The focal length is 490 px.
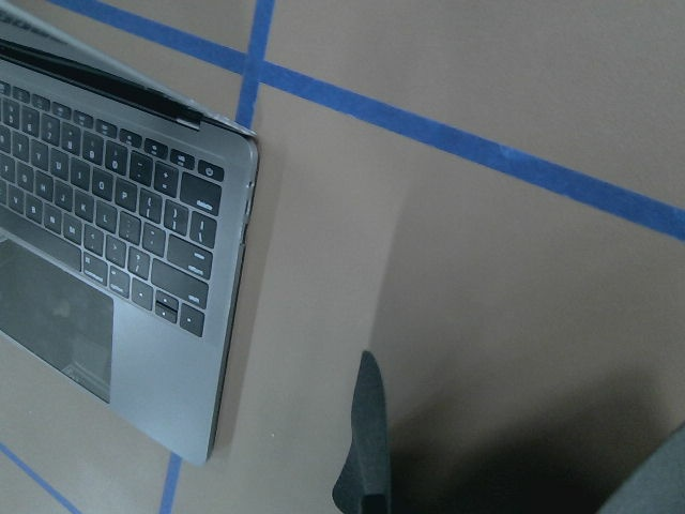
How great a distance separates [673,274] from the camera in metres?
0.176

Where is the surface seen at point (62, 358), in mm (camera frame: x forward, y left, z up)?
(353, 201, -74)

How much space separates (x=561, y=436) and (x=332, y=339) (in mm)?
112

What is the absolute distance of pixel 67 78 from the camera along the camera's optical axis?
282 mm

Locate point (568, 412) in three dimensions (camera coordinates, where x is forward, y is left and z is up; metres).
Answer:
(0.206, -0.095, -0.066)

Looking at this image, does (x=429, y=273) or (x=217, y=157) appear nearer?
(x=429, y=273)

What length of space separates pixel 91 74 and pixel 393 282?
0.205 meters

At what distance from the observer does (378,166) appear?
0.216 meters

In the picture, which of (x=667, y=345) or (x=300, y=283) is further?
(x=300, y=283)

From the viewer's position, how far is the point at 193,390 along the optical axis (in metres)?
0.297

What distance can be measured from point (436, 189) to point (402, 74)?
0.159ft

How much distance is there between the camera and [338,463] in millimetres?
270

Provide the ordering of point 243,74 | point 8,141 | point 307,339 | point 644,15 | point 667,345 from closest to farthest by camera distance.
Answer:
point 644,15
point 667,345
point 243,74
point 307,339
point 8,141

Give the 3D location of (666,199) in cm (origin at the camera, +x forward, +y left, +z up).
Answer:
(17.1, -11.3, 1.9)

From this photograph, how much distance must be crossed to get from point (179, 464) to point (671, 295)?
0.306 meters

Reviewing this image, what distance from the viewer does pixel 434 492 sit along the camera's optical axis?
24.7 centimetres

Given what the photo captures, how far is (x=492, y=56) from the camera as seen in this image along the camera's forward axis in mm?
184

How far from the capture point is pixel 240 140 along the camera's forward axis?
23.6 centimetres

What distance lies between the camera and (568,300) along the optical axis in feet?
0.639

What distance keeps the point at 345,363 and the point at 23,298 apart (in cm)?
25.7

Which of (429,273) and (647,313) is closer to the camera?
(647,313)

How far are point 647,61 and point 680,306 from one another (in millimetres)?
87

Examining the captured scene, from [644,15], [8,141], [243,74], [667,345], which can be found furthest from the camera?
[8,141]
